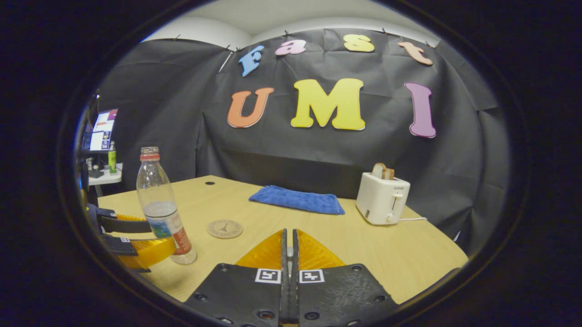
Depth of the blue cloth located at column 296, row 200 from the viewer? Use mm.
around 554 millimetres
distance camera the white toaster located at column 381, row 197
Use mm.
around 380 millimetres
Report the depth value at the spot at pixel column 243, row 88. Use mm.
around 872 millimetres
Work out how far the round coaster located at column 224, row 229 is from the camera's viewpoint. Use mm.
around 324 millimetres
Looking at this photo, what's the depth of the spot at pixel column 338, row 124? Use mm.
around 625 millimetres
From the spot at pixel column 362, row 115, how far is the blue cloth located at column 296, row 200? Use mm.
around 514 millimetres
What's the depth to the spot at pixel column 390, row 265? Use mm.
around 200 millimetres
